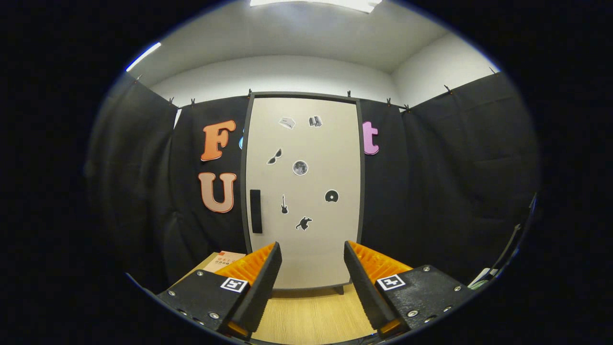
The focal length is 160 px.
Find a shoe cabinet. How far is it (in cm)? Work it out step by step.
Position in the image: (330, 143)
Edges: (243, 190), (363, 193)
Size in the image = √((363 − 243)² + (193 − 190)²) = 120 px
Real size ≈ 38.7 cm
Distance = focal length × real size ÷ size in the image = 160 × 38.7 ÷ 120 = 51.6 cm
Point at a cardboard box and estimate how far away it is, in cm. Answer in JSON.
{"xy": [224, 260], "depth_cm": 59.7}
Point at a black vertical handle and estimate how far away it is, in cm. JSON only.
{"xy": [256, 211], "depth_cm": 44.4}
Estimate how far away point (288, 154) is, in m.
0.47
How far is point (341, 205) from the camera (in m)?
0.50
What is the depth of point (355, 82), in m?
1.27
